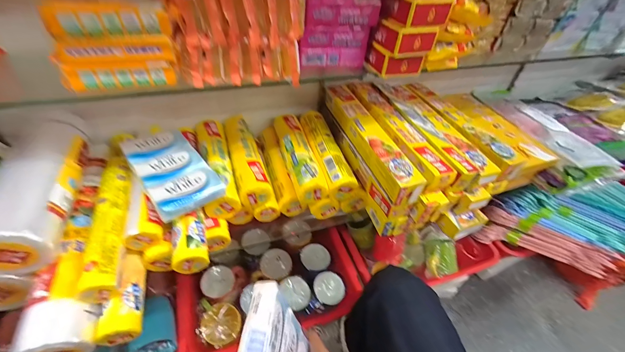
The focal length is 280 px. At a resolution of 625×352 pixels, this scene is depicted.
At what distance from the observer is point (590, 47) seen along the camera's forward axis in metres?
0.552

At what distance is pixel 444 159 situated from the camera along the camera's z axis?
0.468m

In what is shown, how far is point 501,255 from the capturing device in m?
0.830

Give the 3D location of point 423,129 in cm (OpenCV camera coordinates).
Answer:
(21.5, -9.0, 53.4)

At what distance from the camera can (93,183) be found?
1.521 feet

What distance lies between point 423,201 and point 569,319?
3.087 ft

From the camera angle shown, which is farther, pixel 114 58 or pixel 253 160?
pixel 253 160

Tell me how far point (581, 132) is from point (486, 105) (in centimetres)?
26.7

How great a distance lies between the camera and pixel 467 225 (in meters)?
0.509

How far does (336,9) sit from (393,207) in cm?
29.9

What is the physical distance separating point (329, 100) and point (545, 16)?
15.68 inches

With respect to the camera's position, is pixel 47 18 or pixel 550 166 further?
pixel 550 166

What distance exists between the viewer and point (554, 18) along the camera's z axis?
1.585ft

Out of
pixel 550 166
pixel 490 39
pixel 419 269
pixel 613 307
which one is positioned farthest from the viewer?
pixel 613 307

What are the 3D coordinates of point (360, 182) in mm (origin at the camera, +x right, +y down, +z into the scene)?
(95, 13, 548)

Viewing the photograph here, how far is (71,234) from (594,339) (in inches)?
56.21

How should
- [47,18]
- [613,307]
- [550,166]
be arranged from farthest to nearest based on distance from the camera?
[613,307], [550,166], [47,18]

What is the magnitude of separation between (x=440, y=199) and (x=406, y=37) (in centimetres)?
27.2

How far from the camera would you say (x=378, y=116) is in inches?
21.34

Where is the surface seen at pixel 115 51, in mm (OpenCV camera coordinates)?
(-217, -137, 305)

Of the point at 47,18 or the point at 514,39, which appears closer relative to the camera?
the point at 47,18

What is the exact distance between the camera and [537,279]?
1.016 meters

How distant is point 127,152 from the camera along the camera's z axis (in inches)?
17.29
